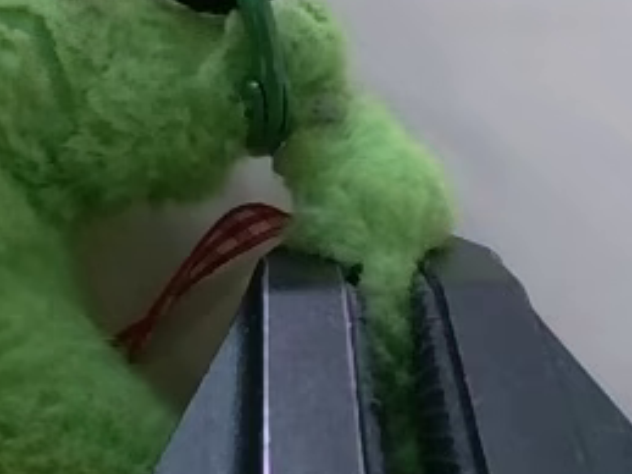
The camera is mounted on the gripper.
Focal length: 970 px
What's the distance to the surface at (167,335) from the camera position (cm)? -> That's 10.8 centimetres.
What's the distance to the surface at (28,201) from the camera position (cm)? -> That's 8.8 centimetres.
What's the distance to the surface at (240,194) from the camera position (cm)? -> That's 11.0 centimetres.
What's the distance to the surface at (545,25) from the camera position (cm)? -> That's 11.7 centimetres.
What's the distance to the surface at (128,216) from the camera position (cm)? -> That's 10.9 centimetres.
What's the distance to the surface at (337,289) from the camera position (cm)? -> That's 8.2 centimetres.
